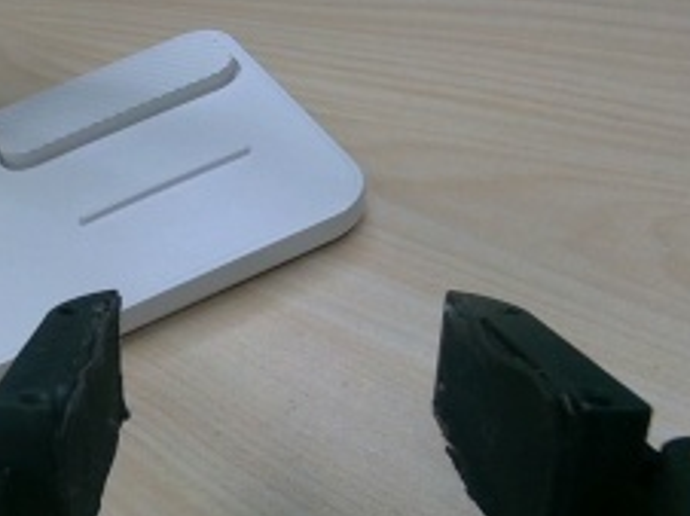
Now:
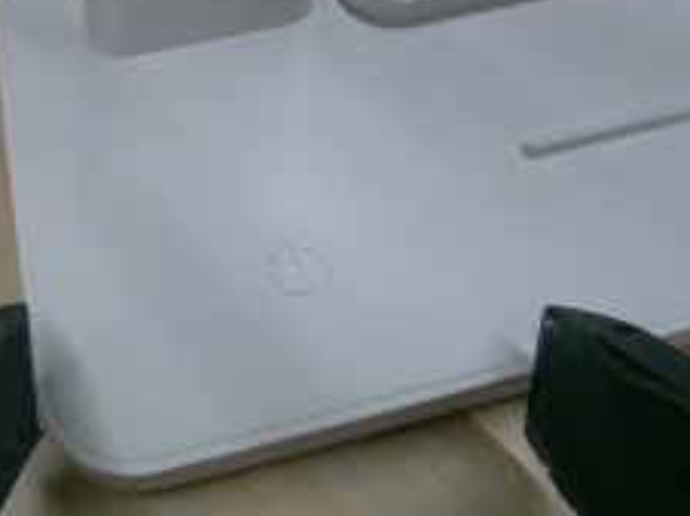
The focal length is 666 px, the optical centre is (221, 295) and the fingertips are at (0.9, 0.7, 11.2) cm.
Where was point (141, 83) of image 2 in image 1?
out of view
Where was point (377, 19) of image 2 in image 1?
[15, 166]
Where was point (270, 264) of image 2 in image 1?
out of view
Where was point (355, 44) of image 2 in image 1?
[2, 182]
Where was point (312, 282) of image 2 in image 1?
out of view
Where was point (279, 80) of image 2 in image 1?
out of view
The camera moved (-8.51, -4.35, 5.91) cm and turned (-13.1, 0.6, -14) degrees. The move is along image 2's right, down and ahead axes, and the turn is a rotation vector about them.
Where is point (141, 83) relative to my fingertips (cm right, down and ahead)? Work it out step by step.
In image 1: out of view, so can't triangulate
Depth by eye ≈ 13.9 cm
Right of the camera = (x - centre x) · depth / focal length = (141 - 221) · 13.9 / 666 = -1.7 cm
Down from the camera = (y - centre y) · depth / focal length = (83 - 295) · 13.9 / 666 = -4.4 cm
Offset = (right, down, depth) - fingertips = (-1.7, -4.4, 13.9) - (0.9, 0.7, 11.2) = (-2.6, -5.1, 2.7) cm
Would the fingertips close on that exact spot? no
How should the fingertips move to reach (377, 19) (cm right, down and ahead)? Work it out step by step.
In image 1: (15, 166)
Lens distortion: small
With the camera's turn undone = (15, 166) rotated by (13.1, -0.6, 14) degrees = (50, -55)
Parallax in x = 50 - 377 = -327 px
Pixels from centre = 50 - 221 = -171 px
Depth = (focal length · move right - pixels from centre · move ahead) / parallax = (666 · (-8.51) - (-171) · 5.91) / (-327) = (-5667.66 - (-1010.61)) / (-327) = -4657.05 / (-327) = 14.2 cm
Right of the camera = (x - centre x) · depth / focal length = (377 - 221) · 14.2 / 666 = 3.3 cm
Down from the camera = (y - centre y) · depth / focal length = (19 - 295) · 14.2 / 666 = -5.9 cm
Offset = (right, down, depth) - fingertips = (3.3, -5.9, 14.2) - (0.9, 0.7, 11.2) = (2.4, -6.6, 3.0) cm
Would the fingertips close on that exact spot? no
